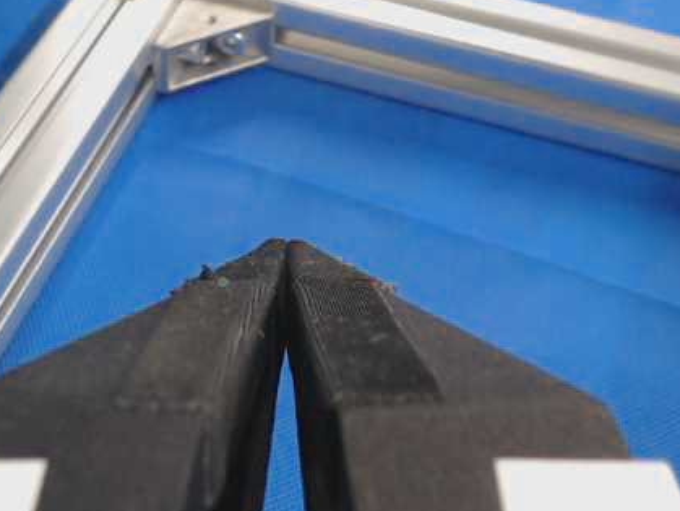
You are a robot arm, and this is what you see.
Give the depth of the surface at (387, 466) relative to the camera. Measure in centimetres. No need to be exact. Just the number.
7
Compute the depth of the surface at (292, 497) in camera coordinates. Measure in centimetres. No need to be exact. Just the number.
25
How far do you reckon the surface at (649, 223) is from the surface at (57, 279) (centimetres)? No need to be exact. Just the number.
18
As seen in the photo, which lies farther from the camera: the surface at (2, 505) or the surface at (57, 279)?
surface at (57, 279)
